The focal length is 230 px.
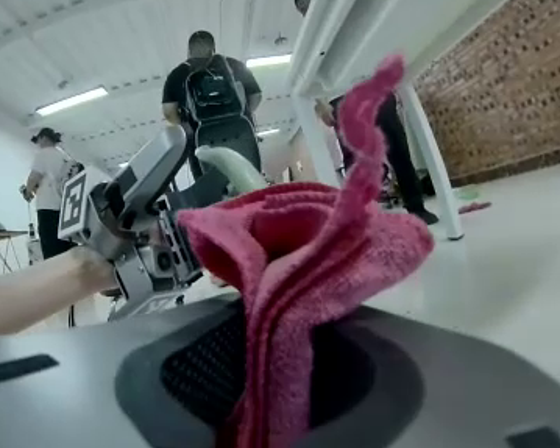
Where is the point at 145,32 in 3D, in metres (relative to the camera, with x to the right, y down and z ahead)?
(-1.713, -2.341, 2.073)

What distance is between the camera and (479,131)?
1815 mm

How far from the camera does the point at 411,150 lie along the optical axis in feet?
7.237

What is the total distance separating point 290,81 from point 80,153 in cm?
620.5

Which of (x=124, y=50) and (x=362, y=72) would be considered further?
(x=124, y=50)

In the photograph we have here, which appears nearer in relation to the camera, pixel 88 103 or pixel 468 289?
pixel 468 289

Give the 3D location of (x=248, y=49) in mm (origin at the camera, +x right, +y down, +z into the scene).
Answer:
(-483, -2708, 3012)

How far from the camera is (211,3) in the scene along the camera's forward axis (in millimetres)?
1965

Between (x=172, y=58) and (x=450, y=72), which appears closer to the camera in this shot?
(x=450, y=72)

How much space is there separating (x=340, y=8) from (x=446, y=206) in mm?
833

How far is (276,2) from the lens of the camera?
217.1cm

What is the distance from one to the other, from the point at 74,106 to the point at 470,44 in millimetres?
5645

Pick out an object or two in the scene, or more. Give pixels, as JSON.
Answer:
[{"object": "cloth", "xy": [295, 259]}]

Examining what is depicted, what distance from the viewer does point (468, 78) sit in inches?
65.66

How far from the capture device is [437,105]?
84.80 inches

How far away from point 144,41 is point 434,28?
336.4 centimetres

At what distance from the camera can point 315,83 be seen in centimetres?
71.4

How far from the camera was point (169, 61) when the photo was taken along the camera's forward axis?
2.781 m
